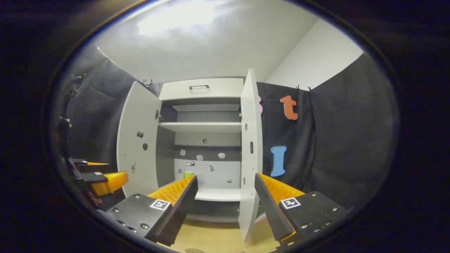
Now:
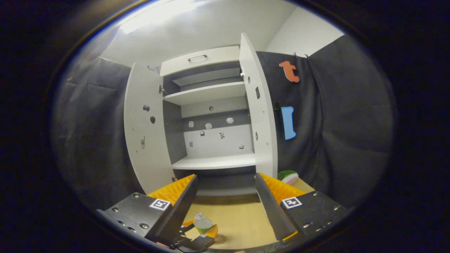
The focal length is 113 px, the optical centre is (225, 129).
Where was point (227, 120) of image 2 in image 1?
[219, 155]
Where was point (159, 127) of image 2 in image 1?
[150, 153]
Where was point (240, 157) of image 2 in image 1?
[227, 191]
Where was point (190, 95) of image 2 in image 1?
[186, 126]
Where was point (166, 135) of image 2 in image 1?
[156, 161]
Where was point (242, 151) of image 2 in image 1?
[229, 186]
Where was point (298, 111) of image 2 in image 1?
[291, 150]
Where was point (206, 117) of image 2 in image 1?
[199, 148]
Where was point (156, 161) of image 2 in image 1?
[143, 185]
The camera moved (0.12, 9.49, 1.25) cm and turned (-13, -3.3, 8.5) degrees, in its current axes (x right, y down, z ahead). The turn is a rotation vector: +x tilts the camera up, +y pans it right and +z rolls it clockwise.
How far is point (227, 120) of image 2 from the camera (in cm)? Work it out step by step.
Same point in image 1: (219, 155)
Lens distortion: small
With the camera's turn undone = (219, 155) rotated by (13, 3.3, -8.5) degrees = (228, 129)
Disparity in y = 129 - 120 = 9 px, too small to triangulate
Depth ≈ 79.2 cm
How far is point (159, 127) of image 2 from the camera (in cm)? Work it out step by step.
Same point in image 1: (150, 153)
Lens distortion: too large to triangulate
Depth ≈ 50.2 cm
